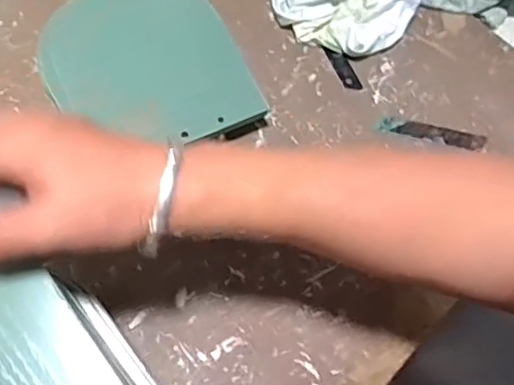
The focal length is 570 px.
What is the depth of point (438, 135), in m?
0.49
